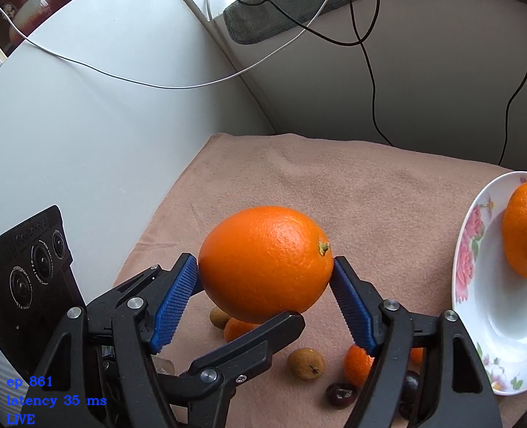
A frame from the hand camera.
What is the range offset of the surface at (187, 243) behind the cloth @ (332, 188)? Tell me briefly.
by 6.7 cm

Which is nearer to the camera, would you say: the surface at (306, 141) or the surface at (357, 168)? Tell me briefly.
The surface at (357, 168), it seems.

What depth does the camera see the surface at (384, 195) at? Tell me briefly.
About 19.1 cm from the camera.

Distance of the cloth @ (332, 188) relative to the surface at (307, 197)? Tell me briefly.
Just about 2.9 cm.

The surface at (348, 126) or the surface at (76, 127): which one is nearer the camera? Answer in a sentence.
It looks like the surface at (76, 127) is nearer.

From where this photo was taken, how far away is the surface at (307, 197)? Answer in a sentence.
It's 23.7 cm away.

